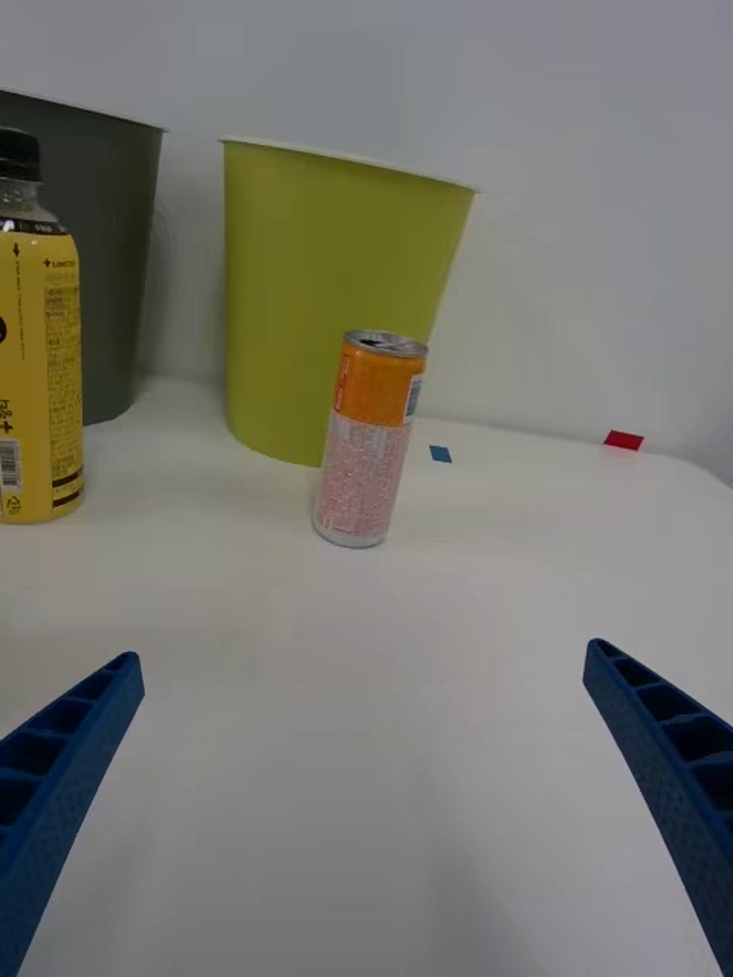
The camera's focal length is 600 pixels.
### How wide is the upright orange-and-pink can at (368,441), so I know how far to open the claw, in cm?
5.0

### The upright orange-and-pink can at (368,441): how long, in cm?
14.0

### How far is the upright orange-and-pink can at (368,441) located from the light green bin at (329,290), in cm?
13.6

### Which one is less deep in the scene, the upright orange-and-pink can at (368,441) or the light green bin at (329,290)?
upright orange-and-pink can

